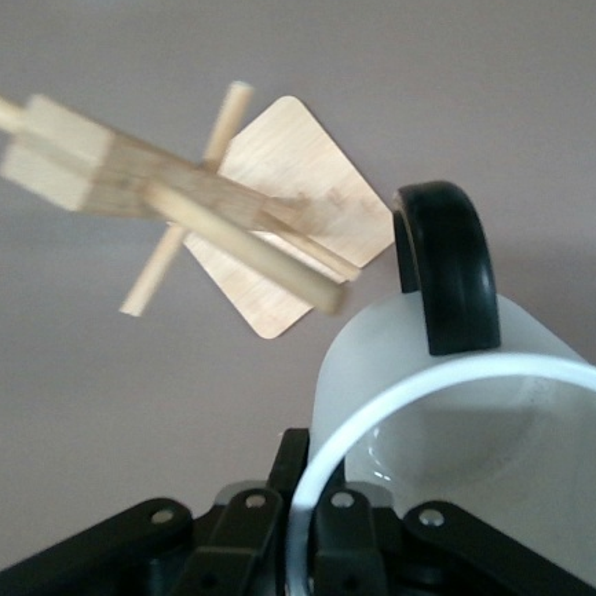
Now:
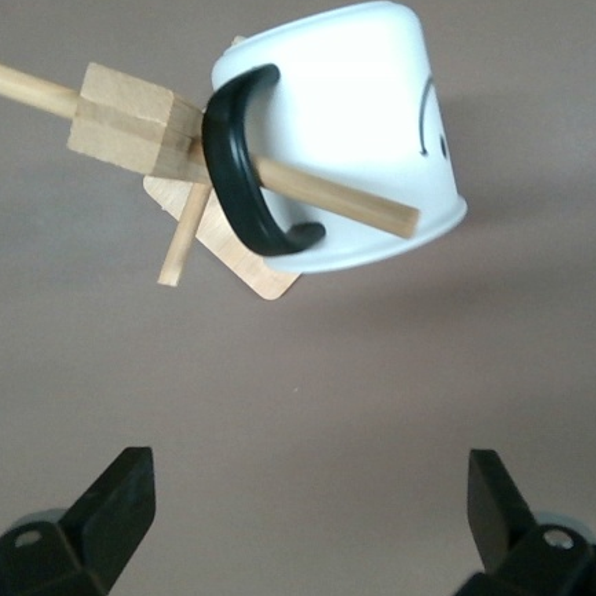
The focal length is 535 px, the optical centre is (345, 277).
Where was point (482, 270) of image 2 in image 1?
hidden
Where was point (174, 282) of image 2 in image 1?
[136, 313]
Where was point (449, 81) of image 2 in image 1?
[475, 143]
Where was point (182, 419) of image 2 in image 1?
[161, 446]
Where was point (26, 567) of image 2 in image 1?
on the gripper
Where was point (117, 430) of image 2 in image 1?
[96, 446]
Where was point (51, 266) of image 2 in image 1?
[60, 274]
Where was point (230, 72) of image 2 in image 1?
moved
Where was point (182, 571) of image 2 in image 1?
out of view
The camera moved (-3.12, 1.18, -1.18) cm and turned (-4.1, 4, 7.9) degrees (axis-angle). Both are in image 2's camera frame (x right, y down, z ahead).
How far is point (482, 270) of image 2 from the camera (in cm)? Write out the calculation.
Same point in image 1: hidden, so can't triangulate
Depth by eye ~ 49.8 cm
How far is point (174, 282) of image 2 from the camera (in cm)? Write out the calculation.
Same point in image 1: (136, 313)
Lens distortion: small
Without the rotation = (136, 313) rotated by (4.1, -4, -7.9) degrees = (97, 307)
Disparity in x = 97 - 174 = -77 px
Pixels from centre = 97 - 345 = -248 px
Depth = (focal length * move right - pixels from centre * move ahead) / disparity = (535 * (-3.12) - (-248) * (-1.18)) / (-77) = (-1669.2 - 292.64) / (-77) = -1961.84 / (-77) = 25.5 cm
